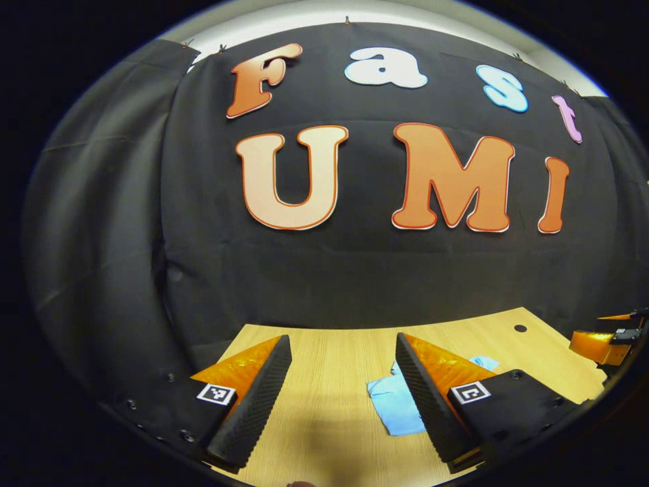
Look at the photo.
Please report the distance between the lens and the table at (330, 352). (Unit: inches) No need to be exact. Number only.
21
Is point (286, 220) less than 34 in away from where the picture was taken? Write 1 for yes and 0 for no.
1
checking depth order, the shirt at (394, 402) or point (433, 308) nearer the camera?
shirt at (394, 402)
Would you say point (511, 305) or point (440, 118) is farther from the camera?
point (511, 305)
How far from the camera would you say point (266, 256) is in inches? No need to be exact. Number only.
23
At what distance from the camera does point (205, 123) appear in inches? No need to be exact. Number only.
20
